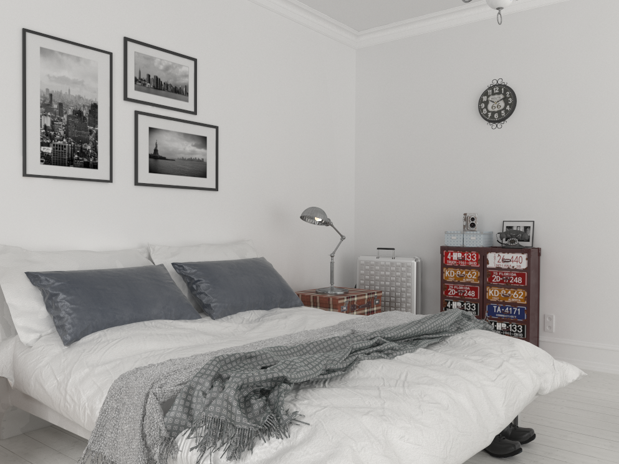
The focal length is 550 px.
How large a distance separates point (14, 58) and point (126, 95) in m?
0.69

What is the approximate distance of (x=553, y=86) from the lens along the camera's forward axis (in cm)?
445

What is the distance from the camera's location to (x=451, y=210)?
499 cm

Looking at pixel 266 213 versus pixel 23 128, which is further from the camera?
pixel 266 213

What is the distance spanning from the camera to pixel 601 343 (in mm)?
4250

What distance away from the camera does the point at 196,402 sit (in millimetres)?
1846

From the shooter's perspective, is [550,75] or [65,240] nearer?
[65,240]

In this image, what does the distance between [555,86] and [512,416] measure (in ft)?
10.2

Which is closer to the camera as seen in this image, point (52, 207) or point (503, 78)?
point (52, 207)

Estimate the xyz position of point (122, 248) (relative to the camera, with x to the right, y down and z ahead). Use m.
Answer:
(-1.20, 0.10, 3.53)

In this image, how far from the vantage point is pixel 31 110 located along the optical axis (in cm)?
306

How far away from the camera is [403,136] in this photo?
529 cm

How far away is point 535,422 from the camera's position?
3122mm

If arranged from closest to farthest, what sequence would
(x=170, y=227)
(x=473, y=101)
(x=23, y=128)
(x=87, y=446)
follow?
(x=87, y=446) < (x=23, y=128) < (x=170, y=227) < (x=473, y=101)

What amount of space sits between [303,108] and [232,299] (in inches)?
89.2

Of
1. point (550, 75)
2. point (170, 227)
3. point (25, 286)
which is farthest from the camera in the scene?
point (550, 75)

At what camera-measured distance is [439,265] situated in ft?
16.6

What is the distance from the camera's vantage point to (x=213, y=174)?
4.12 m

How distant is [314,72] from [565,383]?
343cm

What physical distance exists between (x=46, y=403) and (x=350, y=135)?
3958 mm

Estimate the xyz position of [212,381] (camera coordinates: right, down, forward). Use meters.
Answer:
(-0.33, 0.51, 1.88)

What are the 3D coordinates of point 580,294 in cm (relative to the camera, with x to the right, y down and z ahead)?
(212, 49, 434)

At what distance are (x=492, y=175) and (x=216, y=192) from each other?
7.74 ft
